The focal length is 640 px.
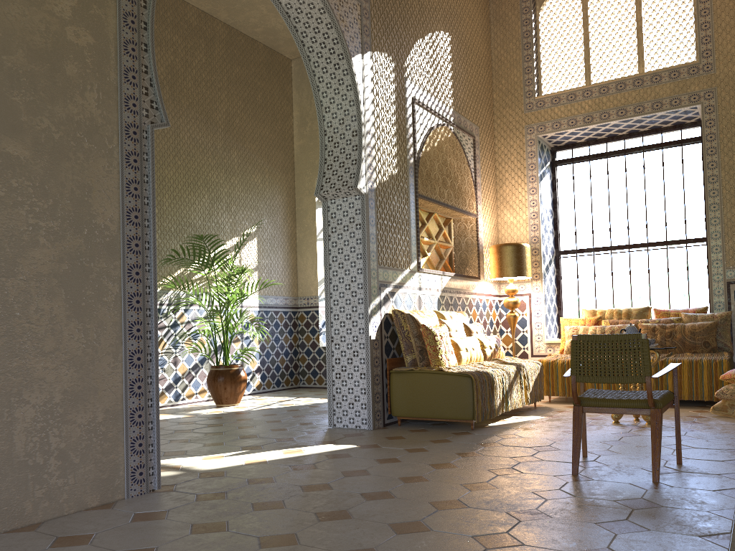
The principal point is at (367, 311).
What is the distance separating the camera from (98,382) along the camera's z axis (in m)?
4.95

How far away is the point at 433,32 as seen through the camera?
10.5 metres

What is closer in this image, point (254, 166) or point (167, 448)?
point (167, 448)

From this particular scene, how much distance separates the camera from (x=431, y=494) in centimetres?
496

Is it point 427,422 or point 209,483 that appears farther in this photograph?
point 427,422

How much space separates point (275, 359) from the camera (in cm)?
1449

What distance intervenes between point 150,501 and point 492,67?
10.9 metres

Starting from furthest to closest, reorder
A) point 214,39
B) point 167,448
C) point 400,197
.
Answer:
point 214,39
point 400,197
point 167,448

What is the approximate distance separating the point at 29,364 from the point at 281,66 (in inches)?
485

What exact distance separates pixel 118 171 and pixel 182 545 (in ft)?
9.90

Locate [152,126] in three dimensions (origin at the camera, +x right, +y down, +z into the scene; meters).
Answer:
(-1.84, -1.58, 5.45)

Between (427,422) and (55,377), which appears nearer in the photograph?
(55,377)

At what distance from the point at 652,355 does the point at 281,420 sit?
599 centimetres

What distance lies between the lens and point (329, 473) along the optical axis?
19.1ft

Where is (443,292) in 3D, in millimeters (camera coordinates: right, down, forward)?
(1247, -304, 10366)

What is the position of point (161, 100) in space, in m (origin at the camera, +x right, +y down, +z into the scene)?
(-1.80, -1.84, 5.55)

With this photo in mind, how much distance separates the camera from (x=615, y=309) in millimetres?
11259

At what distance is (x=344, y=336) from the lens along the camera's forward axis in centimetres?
853

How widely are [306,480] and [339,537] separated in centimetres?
163

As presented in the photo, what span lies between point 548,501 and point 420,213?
21.2 feet

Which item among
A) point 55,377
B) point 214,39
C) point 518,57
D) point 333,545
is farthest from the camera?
point 214,39

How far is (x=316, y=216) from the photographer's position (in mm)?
15036

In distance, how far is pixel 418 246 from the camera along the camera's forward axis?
9631mm
